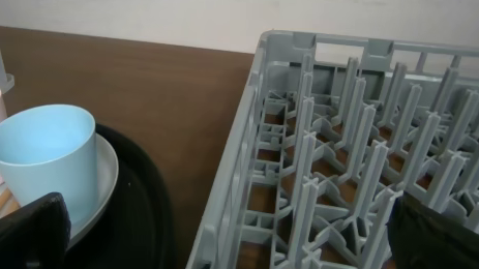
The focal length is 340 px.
A puck slides from the blue cup horizontally toward the right border of the image. Will it go over the image's central vertical line?
Answer: Yes
Is it false that the blue cup sits left of the photo's centre?
Answer: No
